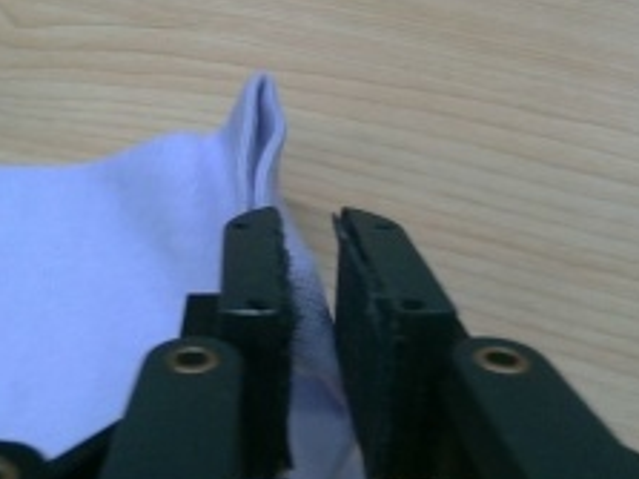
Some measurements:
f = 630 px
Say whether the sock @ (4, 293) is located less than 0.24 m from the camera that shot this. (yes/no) yes
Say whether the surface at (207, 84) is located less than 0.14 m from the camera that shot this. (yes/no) no
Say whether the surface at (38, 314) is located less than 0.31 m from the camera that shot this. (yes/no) yes
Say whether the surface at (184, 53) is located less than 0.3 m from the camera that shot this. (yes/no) yes
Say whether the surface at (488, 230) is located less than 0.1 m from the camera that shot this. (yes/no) no
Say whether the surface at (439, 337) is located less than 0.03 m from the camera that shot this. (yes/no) no
